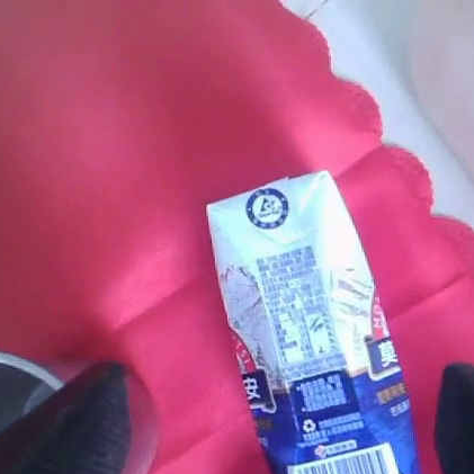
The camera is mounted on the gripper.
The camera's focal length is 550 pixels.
**Question:** Within the frame, could more equal-width items be lined up side by side to the right of the small carton near column 310, row 401 than to its left?
**Answer:** No

**Question:** Would nudging the camera leftward bring the small carton near column 310, row 401 closer to the middle of the view?
**Answer:** No

